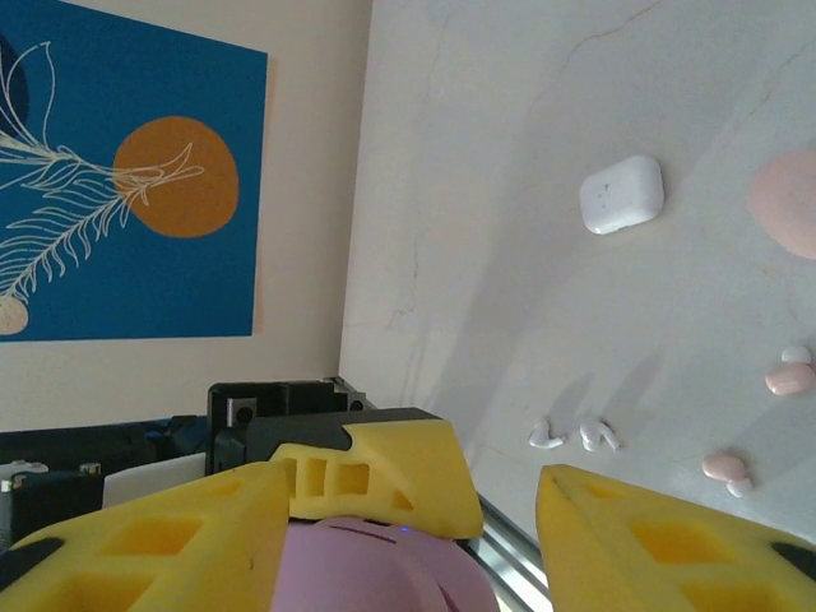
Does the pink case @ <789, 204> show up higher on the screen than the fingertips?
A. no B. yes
B.
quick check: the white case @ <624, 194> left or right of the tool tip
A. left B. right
B.
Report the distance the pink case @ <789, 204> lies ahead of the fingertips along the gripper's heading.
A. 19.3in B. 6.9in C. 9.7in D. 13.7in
B.
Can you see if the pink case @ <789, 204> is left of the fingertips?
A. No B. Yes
A.
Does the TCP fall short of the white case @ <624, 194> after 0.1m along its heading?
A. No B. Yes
B.
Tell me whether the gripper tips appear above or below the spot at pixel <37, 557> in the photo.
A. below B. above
B.
